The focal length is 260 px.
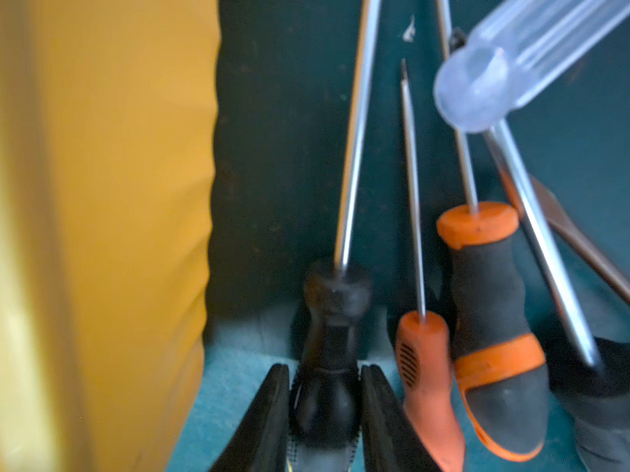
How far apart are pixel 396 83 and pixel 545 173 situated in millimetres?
52

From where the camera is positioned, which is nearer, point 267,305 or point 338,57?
point 338,57

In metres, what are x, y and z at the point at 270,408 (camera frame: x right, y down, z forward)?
(-0.012, 0.044, 0.072)

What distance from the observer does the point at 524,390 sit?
76mm

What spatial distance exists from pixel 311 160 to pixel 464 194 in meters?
0.049

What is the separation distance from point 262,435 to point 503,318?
0.072m

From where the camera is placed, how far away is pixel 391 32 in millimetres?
70

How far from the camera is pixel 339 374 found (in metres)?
0.080

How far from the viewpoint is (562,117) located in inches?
2.98

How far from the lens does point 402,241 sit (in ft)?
0.296

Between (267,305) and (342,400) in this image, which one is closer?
(342,400)

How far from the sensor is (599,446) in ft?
0.280

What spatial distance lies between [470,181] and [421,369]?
5.7cm

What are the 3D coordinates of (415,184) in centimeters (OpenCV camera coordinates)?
(3.1, -1.5, 8.2)

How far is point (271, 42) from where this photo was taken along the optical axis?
7.3cm

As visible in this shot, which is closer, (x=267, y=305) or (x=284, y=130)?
(x=284, y=130)

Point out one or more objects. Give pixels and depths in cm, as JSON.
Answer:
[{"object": "black-handled screwdriver", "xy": [335, 294], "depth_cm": 7.7}]

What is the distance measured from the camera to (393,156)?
8.1cm
